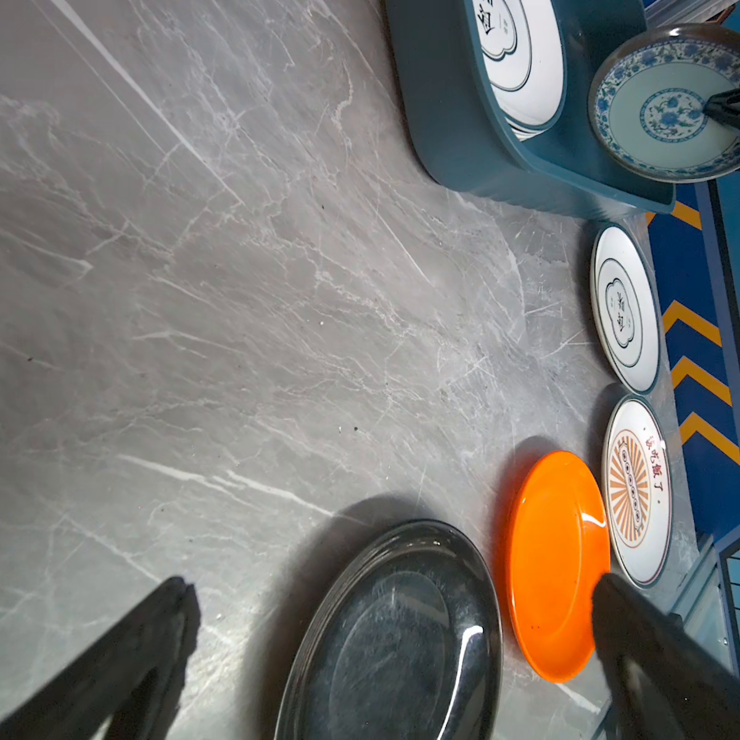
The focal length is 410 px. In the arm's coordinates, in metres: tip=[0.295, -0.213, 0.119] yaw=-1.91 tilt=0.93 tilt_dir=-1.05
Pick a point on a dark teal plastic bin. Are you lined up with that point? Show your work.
Dark teal plastic bin: pixel (497, 163)
Going straight down, the gripper lands at: (220, 534)
Error right in the picture ~ 0.123 m
Error up in the picture ~ 0.184 m
Picture right, in the arm's axes = (cos(yaw), sin(yaw)) = (cos(-1.91), sin(-1.91)) = (-0.333, -0.943)
Picture up, in the arm's axes = (-sin(yaw), cos(yaw)) = (0.943, -0.333)
Move = error right * picture right + error up * picture up = 0.123 * (-0.333, -0.943) + 0.184 * (0.943, -0.333) = (0.133, -0.177) m
Goal = tip + move = (0.295, -0.213) + (0.133, -0.177) = (0.428, -0.390) m
Length of the move = sqrt(0.133**2 + (-0.177)**2) = 0.221 m
Lined up (within 0.02 m)? 0.221 >= 0.02, so no
